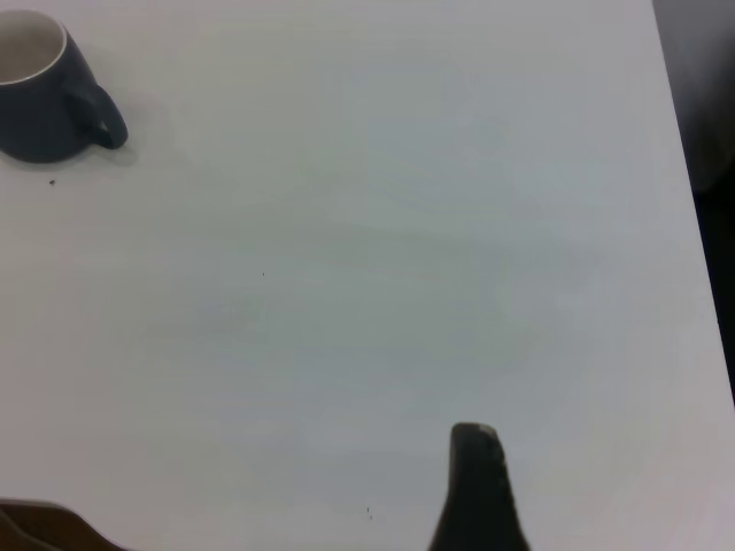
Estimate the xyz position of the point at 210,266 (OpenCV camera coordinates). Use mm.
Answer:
(-113, -11, 526)

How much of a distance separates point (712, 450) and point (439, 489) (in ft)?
0.611

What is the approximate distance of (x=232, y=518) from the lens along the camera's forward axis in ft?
1.448

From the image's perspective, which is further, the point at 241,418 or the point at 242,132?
the point at 242,132

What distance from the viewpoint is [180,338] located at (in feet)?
1.635

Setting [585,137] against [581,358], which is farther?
[585,137]

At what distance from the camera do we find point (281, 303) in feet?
1.685

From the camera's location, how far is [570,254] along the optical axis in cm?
54.2

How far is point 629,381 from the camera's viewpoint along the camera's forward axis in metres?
0.493

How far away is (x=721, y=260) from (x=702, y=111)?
0.285m

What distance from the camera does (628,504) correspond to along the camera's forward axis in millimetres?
452

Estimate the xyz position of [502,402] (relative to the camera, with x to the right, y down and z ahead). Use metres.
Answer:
(0.097, 0.084, 0.483)

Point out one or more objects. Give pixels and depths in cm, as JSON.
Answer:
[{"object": "grey cup", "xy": [40, 116], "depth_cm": 50.0}]

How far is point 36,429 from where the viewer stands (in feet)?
1.525

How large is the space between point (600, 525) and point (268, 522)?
20.9cm

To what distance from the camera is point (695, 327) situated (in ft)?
1.690

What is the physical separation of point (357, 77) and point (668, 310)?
0.323 meters

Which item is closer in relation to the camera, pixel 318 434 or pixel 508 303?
pixel 318 434
